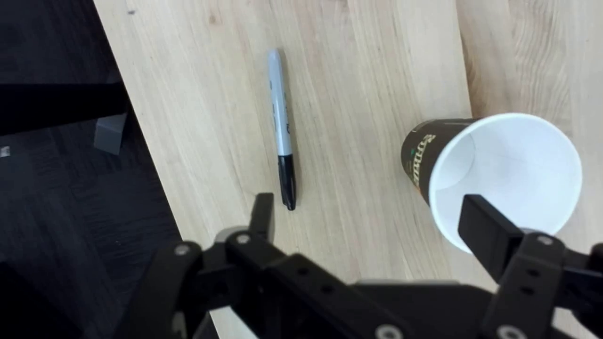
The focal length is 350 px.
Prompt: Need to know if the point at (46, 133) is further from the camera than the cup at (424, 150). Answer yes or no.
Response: yes

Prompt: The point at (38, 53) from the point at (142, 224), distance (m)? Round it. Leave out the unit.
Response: 0.64

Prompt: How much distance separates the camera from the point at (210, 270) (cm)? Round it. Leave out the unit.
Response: 11

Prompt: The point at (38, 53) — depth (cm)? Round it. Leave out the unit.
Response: 110

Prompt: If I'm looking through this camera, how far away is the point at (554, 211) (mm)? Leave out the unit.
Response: 212

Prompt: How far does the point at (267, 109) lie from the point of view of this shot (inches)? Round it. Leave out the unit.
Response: 12

